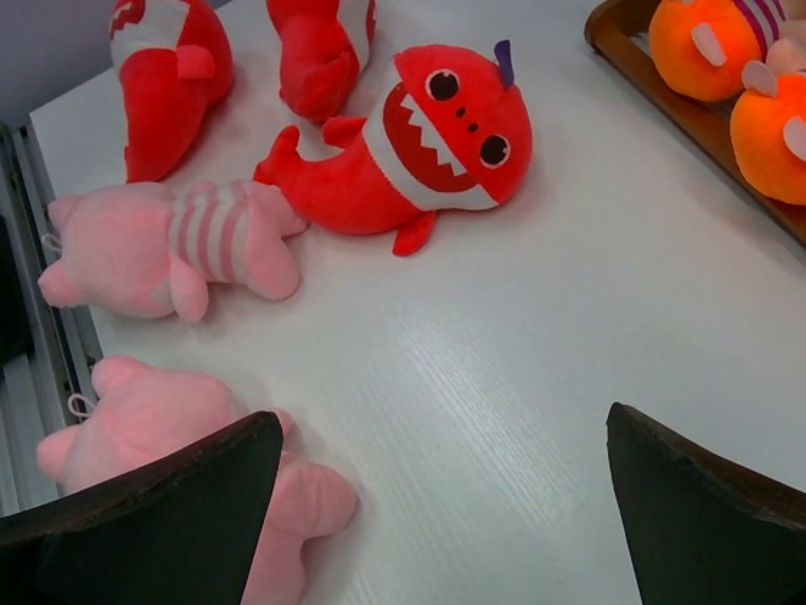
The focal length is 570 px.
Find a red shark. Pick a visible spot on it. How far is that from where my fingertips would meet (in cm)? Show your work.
Where the fingertips would meet: at (442, 421), depth: about 14.9 cm
Red shark: at (445, 144), depth: about 39.8 cm
Forward = object depth - fingertip depth = 39.8 - 14.9 = 24.9 cm
Right of the fingertips: about -0.6 cm
Down from the fingertips: about -16.3 cm
Distance = sqrt(forward^2 + right^2 + down^2) = sqrt(24.9^2 + (-0.6)^2 + (-16.3)^2) = 29.8 cm
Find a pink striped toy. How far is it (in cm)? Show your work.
Pixel: (145, 247)
Edges: (60, 253), (287, 249)
Apparent size = sqrt((287 - 60)^2 + (253 - 249)^2) = 227 px
True size: about 16.4 cm
Distance = focal length * true size / apparent size = 570 * 16.4 / 227 = 41.2 cm
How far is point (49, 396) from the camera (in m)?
0.456
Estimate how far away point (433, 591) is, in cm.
33.1
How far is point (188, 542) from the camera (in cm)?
9.9
